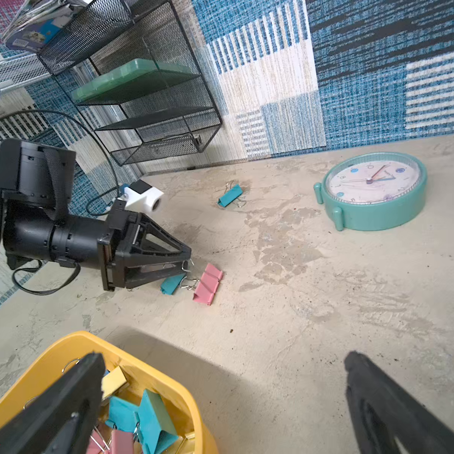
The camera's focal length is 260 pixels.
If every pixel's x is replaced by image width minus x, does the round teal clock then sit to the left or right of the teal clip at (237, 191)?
left

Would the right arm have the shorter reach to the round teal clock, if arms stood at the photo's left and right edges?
yes

